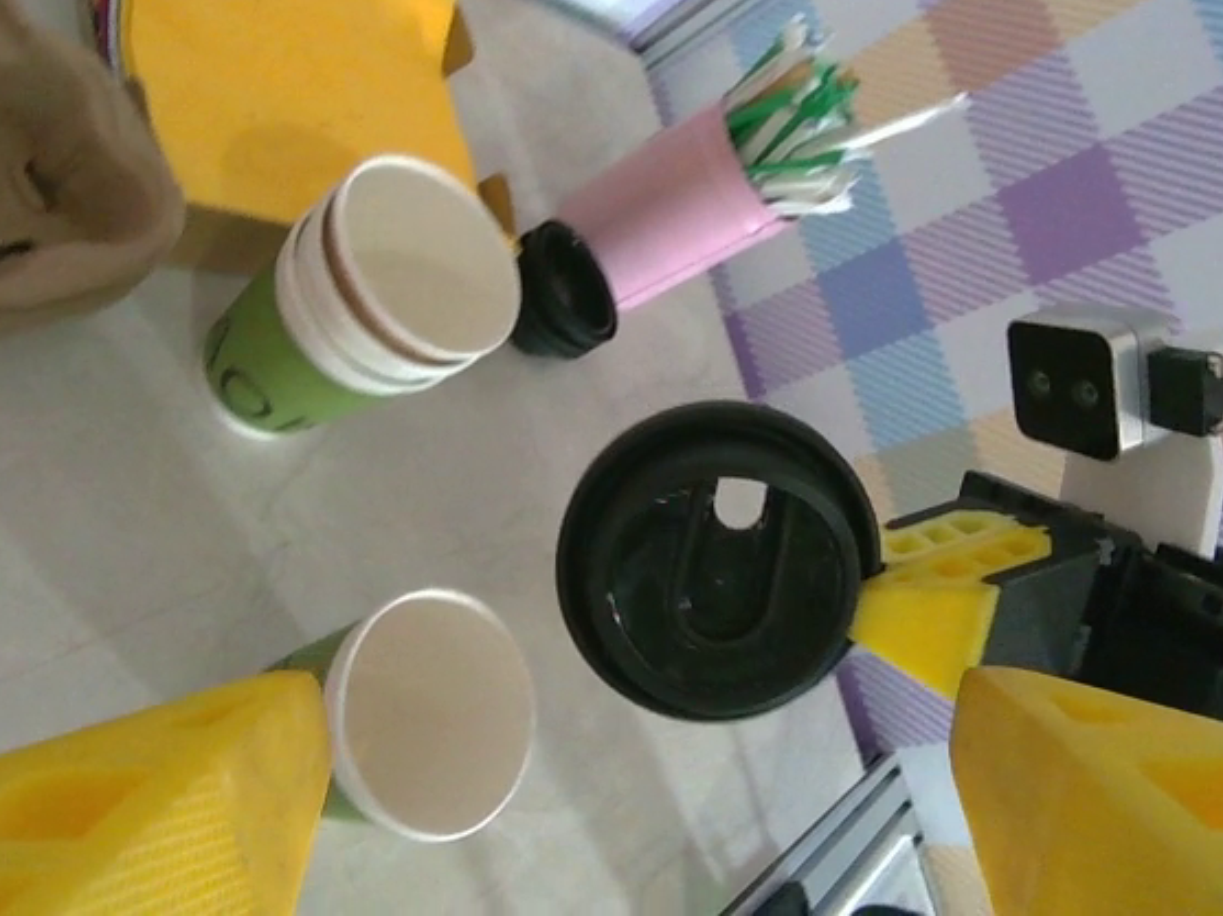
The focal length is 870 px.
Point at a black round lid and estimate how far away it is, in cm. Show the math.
Location: (710, 620)
Edge pixels: (653, 707), (776, 411)
Size in pixels = √((776 - 653)² + (707 - 411)²) = 321 px
Physical size ≈ 8.5 cm
Distance from the camera = focal length × physical size / size in pixels = 870 × 8.5 / 321 = 23.0 cm
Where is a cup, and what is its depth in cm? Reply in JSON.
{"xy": [391, 288], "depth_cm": 33.8}
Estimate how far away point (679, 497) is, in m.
0.223
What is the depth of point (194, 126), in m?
0.405
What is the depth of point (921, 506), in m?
0.771
